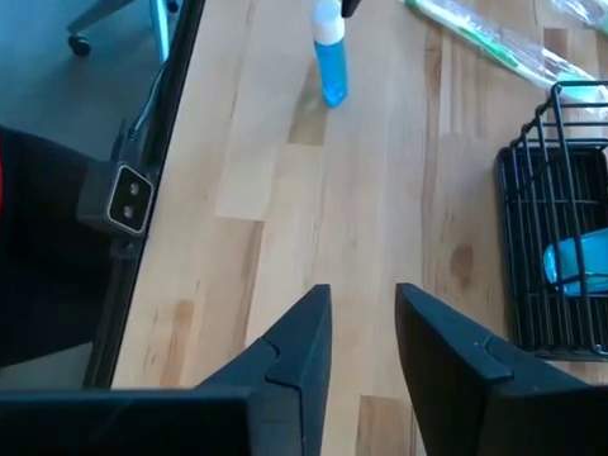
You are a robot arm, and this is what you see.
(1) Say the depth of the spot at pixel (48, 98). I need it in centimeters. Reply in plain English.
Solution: The range from the camera to the spot at pixel (48, 98) is 137.3 cm.
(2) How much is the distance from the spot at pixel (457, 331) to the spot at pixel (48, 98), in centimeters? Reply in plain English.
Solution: The direct distance between the spot at pixel (457, 331) and the spot at pixel (48, 98) works out to 161.8 cm.
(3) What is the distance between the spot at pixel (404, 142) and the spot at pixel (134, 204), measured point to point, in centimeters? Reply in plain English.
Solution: The real-world distance between the spot at pixel (404, 142) and the spot at pixel (134, 204) is approximately 21.9 cm.
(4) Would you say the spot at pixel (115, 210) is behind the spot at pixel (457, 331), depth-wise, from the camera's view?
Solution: yes
